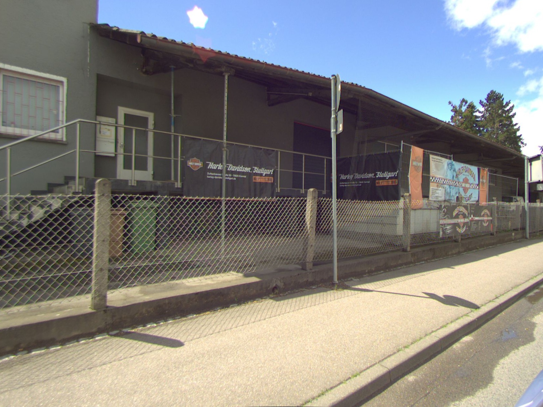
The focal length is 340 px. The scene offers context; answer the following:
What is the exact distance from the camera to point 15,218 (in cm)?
595

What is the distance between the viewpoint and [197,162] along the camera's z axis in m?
8.04

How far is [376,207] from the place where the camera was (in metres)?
9.76

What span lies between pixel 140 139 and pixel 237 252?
225 inches

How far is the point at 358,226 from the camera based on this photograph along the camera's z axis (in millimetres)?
10279

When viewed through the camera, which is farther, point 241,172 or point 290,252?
point 241,172

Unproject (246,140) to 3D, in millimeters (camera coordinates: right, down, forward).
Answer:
(-813, -1952, 10935)

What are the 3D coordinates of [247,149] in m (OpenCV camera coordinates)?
(-0.62, -1.37, 8.92)

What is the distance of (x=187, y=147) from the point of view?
7.86m

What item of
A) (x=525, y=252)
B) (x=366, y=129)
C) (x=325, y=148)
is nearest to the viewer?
(x=525, y=252)

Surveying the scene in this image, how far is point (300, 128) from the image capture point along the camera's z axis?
1289cm

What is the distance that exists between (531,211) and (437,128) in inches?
195

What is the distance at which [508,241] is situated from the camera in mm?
11640

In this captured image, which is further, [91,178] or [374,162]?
[374,162]

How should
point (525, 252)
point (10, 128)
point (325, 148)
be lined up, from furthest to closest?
point (325, 148)
point (525, 252)
point (10, 128)

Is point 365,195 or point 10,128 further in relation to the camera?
point 365,195

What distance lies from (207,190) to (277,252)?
2.25 m

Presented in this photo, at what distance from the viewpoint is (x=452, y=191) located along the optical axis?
37.0 feet

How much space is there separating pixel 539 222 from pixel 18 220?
19.0 m

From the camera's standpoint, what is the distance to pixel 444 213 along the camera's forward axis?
839 cm

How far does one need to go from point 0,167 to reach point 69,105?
1.86m

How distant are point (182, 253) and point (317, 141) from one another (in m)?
8.20

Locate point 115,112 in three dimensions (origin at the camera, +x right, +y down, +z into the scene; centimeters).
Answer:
(-405, -230, 895)
